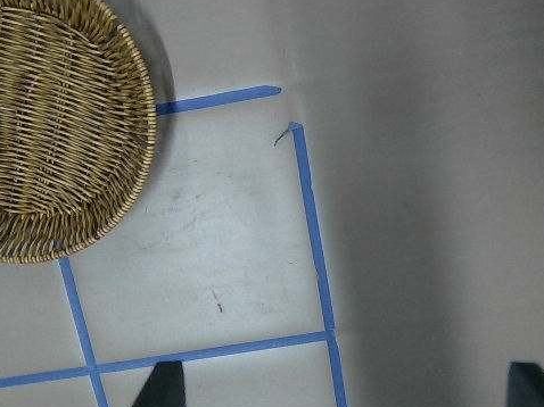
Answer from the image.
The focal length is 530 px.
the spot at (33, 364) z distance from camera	52.8 cm
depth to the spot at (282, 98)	45.5 cm
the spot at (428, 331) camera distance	49.7 cm
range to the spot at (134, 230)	49.1 cm
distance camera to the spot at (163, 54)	45.1 cm
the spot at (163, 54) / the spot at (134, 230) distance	15.9 cm
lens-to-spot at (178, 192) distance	48.0 cm
